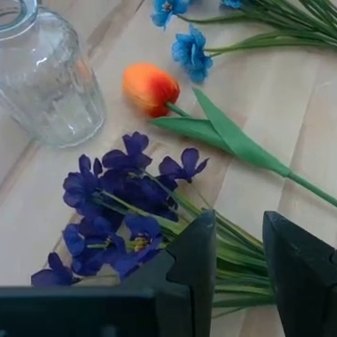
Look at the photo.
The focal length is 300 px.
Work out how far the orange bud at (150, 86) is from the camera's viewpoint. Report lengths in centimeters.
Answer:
21.7 cm.
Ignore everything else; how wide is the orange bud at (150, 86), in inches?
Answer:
1.6 in.
